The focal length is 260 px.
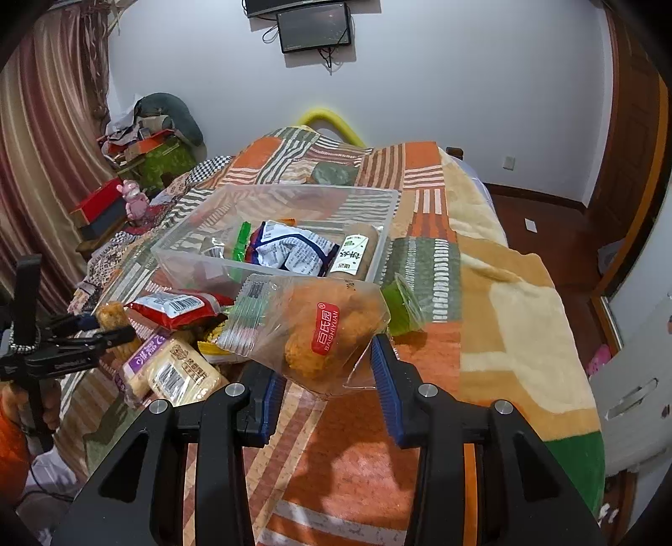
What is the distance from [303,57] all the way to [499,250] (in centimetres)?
152.2

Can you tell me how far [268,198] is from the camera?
1.119ft

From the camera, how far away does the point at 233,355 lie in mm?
188

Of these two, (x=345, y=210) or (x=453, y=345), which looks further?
(x=345, y=210)

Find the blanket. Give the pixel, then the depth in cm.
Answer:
[371,469], 13.4 cm

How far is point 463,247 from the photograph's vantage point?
287 mm

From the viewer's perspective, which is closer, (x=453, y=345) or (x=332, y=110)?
(x=453, y=345)

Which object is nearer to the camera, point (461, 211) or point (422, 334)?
point (422, 334)

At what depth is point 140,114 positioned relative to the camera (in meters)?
1.20

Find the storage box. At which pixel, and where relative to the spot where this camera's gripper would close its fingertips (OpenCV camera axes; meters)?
(378, 252), offset (0.039, -0.058, 0.076)

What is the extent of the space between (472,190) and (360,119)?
45.79 inches

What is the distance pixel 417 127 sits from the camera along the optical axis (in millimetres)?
1326

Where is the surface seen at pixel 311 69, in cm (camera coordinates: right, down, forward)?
(-9.8, -122.3, 114.4)

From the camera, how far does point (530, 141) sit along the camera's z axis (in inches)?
45.10

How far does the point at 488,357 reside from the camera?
18.9 centimetres

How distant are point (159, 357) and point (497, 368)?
29.2 cm

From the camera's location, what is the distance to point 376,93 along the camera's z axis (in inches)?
47.75

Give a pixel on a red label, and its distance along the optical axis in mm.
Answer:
[325, 327], 99 mm

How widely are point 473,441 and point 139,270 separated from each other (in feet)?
1.57

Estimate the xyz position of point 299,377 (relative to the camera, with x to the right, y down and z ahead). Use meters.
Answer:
(-0.011, 0.038, 0.096)
